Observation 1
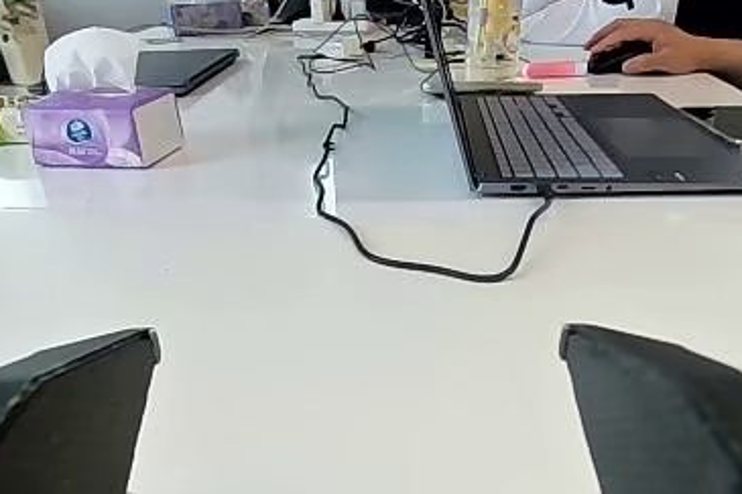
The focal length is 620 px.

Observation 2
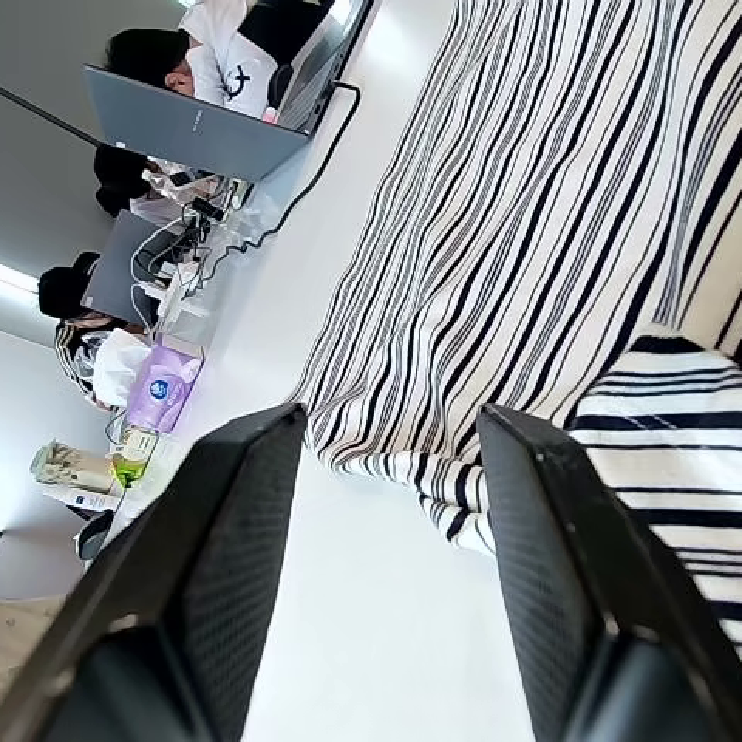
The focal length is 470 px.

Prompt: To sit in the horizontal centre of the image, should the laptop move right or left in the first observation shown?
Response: left

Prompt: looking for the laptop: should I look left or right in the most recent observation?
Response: left

